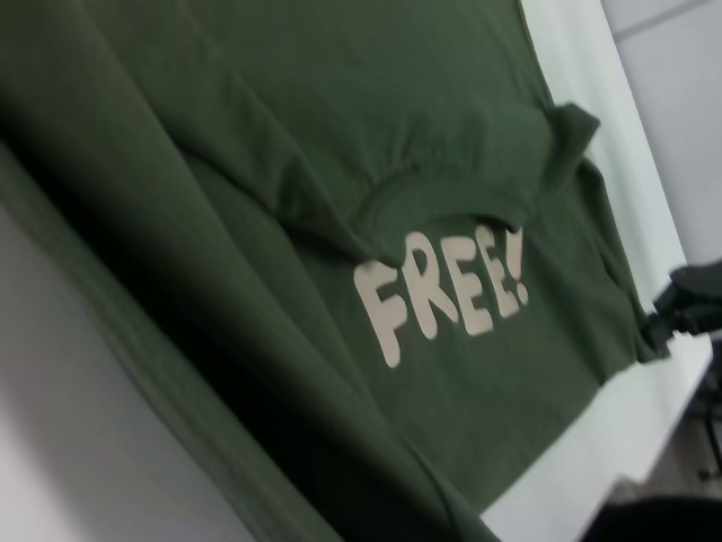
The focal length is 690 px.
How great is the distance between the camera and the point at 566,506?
15.24 inches

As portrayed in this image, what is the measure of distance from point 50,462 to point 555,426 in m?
0.297

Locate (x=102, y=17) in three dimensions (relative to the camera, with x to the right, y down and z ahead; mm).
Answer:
(-80, -83, 222)

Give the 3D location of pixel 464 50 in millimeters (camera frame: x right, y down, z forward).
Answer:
(73, -148, 452)

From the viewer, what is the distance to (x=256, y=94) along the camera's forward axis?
0.883 feet

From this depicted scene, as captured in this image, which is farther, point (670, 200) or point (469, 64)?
point (670, 200)

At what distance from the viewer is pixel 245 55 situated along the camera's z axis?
273 millimetres

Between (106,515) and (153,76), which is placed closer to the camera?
(106,515)

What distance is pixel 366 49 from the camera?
1.154 feet

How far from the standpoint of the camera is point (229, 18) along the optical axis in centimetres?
27.4

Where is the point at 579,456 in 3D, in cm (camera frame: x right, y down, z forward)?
(13.6, 10.9, 41.9)

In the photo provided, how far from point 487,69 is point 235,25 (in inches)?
9.70

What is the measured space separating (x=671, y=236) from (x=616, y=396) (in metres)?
0.376

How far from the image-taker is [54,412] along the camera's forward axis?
0.175m

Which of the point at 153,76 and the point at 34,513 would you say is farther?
the point at 153,76

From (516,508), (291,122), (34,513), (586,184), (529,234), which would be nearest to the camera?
(34,513)

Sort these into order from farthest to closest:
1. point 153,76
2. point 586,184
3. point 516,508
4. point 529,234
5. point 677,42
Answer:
point 677,42 > point 586,184 > point 529,234 > point 516,508 > point 153,76

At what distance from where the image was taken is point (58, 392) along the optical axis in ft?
0.581

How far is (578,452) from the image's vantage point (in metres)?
0.419

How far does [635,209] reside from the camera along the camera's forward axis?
2.330 feet

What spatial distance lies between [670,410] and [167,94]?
52.3 cm

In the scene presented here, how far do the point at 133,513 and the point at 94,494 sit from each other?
1.3 cm
